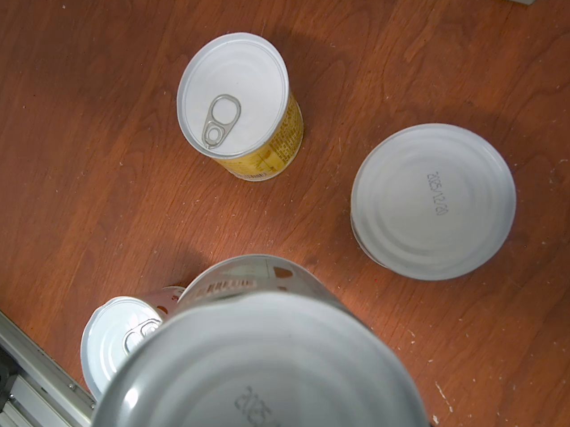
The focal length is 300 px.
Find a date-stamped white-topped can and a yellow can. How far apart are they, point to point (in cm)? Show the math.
Date-stamped white-topped can: at (433, 190), depth: about 15.5 cm
Yellow can: at (237, 106), depth: about 19.0 cm
Difference across the image: about 11.7 cm
Depth difference = 19.0 - 15.5 = 3.5 cm
Total distance = sqrt(difference across the image^2 + depth difference^2) = sqrt(11.7^2 + 3.5^2) = 12.2 cm
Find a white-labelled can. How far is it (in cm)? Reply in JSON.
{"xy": [123, 322], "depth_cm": 20.6}
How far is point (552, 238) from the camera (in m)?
0.189
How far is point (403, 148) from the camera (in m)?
0.158
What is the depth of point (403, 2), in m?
0.221
